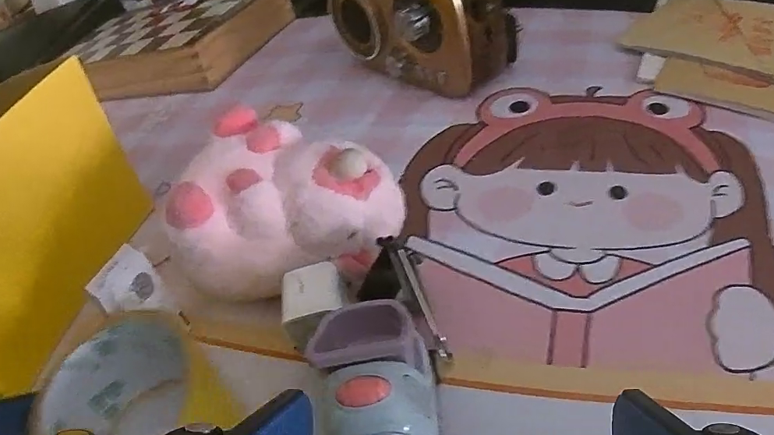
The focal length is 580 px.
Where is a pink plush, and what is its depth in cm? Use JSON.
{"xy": [262, 204], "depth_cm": 22.5}
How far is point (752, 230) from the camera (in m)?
0.255
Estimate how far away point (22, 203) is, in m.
0.241
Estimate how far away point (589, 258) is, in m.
0.259
